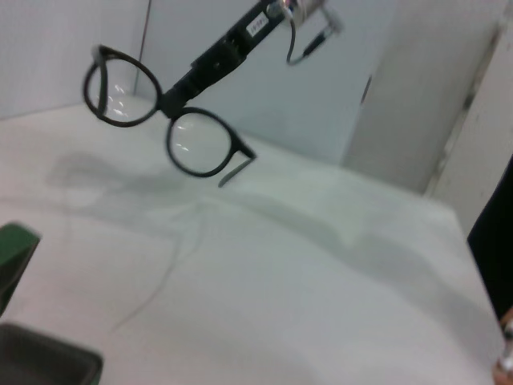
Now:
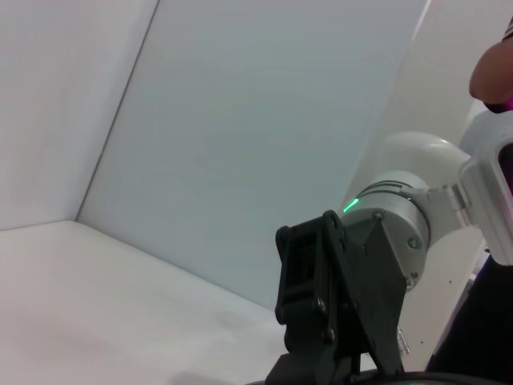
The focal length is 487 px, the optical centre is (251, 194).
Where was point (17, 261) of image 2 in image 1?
[89, 131]
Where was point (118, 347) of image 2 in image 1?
[183, 190]
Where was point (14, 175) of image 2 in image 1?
[71, 54]
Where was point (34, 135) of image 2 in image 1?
[81, 14]
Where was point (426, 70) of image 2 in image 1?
out of view
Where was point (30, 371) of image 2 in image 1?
[114, 206]
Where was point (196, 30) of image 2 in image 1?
out of view
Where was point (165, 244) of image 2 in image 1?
[216, 110]
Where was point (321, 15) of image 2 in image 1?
out of view
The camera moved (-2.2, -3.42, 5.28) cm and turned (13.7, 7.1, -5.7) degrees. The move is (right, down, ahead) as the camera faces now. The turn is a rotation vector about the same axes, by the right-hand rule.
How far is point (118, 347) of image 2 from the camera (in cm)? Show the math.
In image 1: (183, 190)
Lens distortion: small
With the camera's turn undone = (183, 190) rotated by (-13.7, -7.1, 5.7) degrees = (112, 300)
Shift in y = 300 − 347 = -47 px
Pixels from centre = 300 − 194 = 106 px
Depth = (focal length × move down − pixels from centre × move ahead) ÷ shift = (487 × (-3.42) − 106 × 5.28) ÷ (-47) = (-1665.54 − 559.68) ÷ (-47) = -2225.22 ÷ (-47) = 47.3 cm
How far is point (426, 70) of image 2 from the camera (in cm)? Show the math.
In image 1: out of view, so can't triangulate
Depth by eye ≈ 111.3 cm
